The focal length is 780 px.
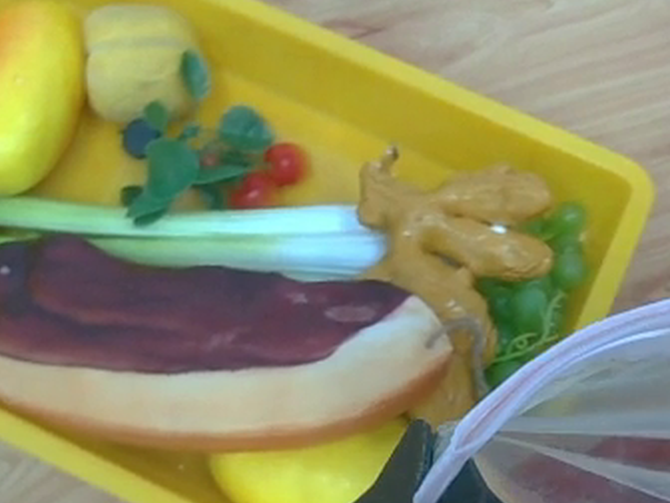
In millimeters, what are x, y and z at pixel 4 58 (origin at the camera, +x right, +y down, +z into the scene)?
(-162, -94, 421)

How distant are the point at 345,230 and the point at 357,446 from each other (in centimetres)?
10.7

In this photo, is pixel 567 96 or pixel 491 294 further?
pixel 567 96

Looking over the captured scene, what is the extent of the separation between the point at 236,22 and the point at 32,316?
0.592 feet

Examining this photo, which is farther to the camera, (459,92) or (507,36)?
(507,36)

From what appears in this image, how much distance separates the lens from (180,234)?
406mm

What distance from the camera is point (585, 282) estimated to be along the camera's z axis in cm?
36.7

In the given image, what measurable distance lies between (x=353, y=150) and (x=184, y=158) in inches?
3.77

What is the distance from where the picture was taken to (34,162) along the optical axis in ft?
1.380

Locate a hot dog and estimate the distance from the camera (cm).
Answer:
(174, 340), 33.9 cm

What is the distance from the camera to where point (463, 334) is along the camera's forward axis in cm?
34.2

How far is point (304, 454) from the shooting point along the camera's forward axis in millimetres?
337

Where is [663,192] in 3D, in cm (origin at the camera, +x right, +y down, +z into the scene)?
(18.9, -3.5, 43.4)

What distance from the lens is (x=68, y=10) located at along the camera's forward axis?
1.482ft

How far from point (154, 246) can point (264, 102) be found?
4.56 inches

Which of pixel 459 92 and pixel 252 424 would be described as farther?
pixel 459 92

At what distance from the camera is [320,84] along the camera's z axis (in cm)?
43.8

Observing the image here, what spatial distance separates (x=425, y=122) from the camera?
41.7 cm
